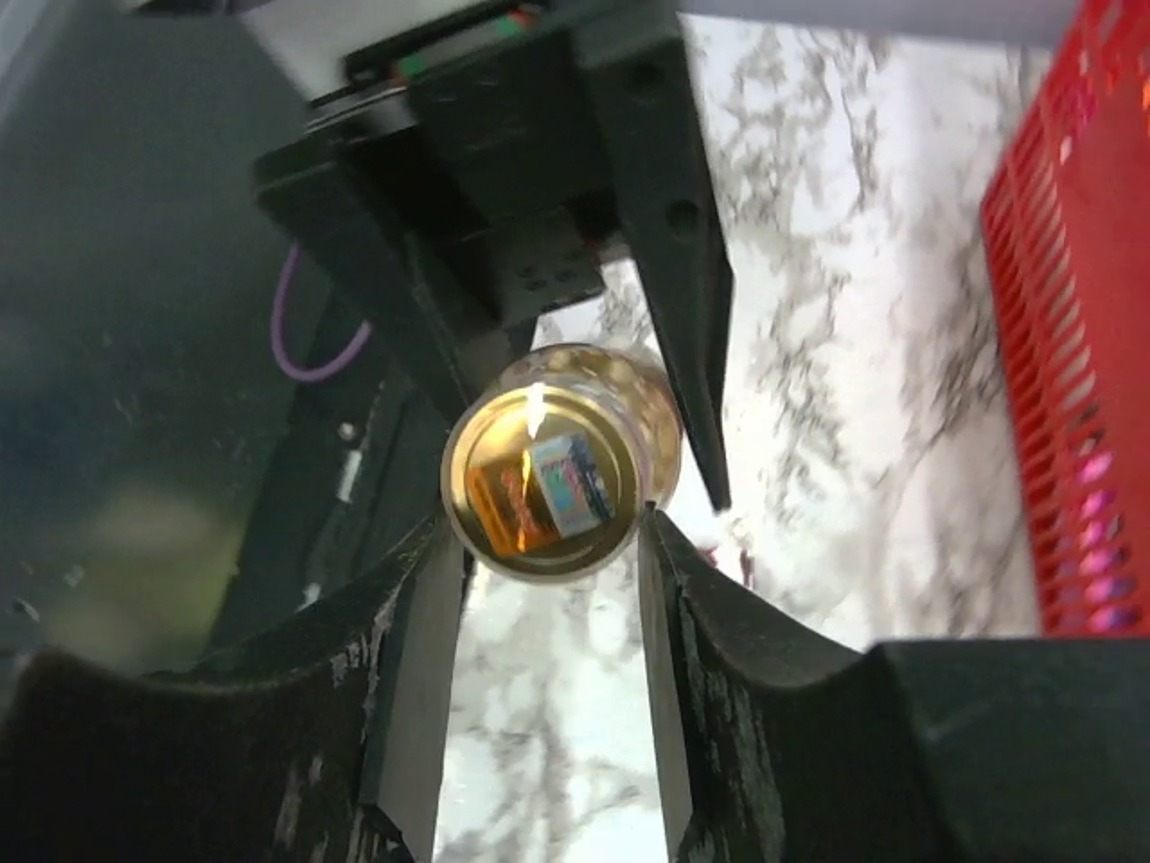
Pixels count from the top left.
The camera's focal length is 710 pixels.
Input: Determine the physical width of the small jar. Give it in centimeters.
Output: 3.8
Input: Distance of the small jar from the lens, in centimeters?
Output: 13.4
